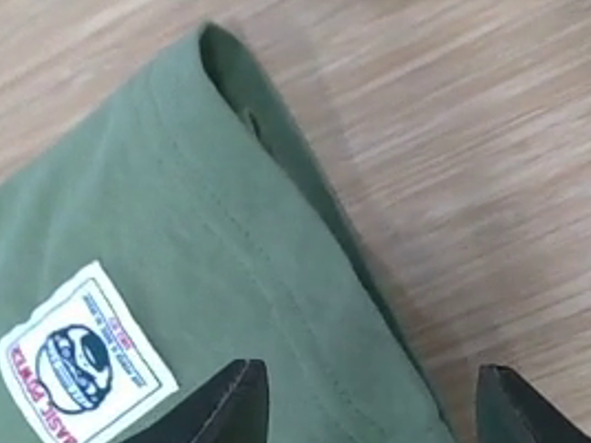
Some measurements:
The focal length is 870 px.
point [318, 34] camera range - 8.9 inches
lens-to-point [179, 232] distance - 8.5 inches
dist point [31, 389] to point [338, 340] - 3.3 inches
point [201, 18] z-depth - 9.5 inches
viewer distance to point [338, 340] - 7.9 inches
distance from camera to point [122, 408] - 8.7 inches
